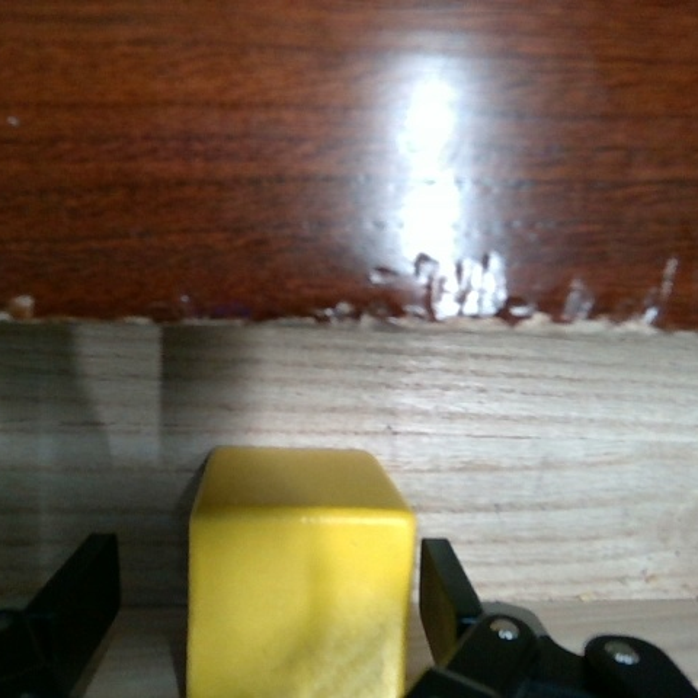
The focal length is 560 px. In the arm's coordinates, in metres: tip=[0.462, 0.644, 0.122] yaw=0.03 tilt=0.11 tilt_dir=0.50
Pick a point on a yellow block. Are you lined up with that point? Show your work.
Yellow block: at (303, 534)
Spot straight below the gripper: (274, 556)
Offset right in the picture ≈ 0.005 m
Offset up in the picture ≈ 0.022 m
Picture right, in the arm's axes = (cos(yaw), sin(yaw)) = (cos(0.03), sin(0.03)) = (1.000, 0.030)
Picture up, in the arm's axes = (-sin(yaw), cos(yaw)) = (-0.030, 1.000)
Move = offset right · picture right + offset up · picture up = 0.005 · (1.000, 0.030) + 0.022 · (-0.030, 1.000) = (0.004, 0.022) m
Goal = tip + move = (0.462, 0.644) + (0.004, 0.022) = (0.466, 0.666) m
Length of the move = √(0.004² + 0.022²) = 0.022 m
Lined up (within 0.02 m)? 0.022 ≥ 0.02, so no
